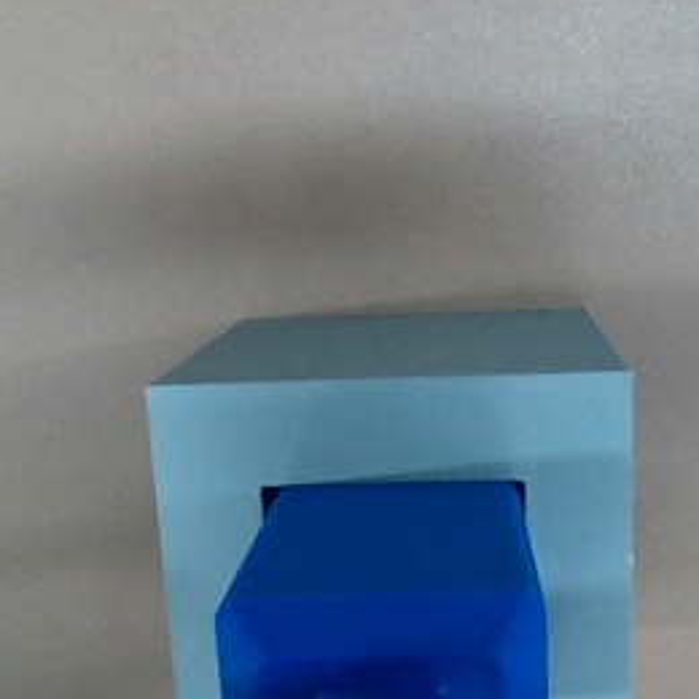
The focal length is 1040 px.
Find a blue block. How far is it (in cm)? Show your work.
Pixel: (383, 617)
Opposite edges: (223, 696), (545, 688)
Size in the image = √((545 − 223)² + (696 − 688)²) = 322 px
True size ≈ 4.4 cm
Distance from the camera = focal length × true size ÷ size in the image = 1040 × 4.4 ÷ 322 = 14.2 cm
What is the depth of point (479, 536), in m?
0.165
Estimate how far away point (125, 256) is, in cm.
26.6
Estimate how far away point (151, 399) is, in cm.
19.8
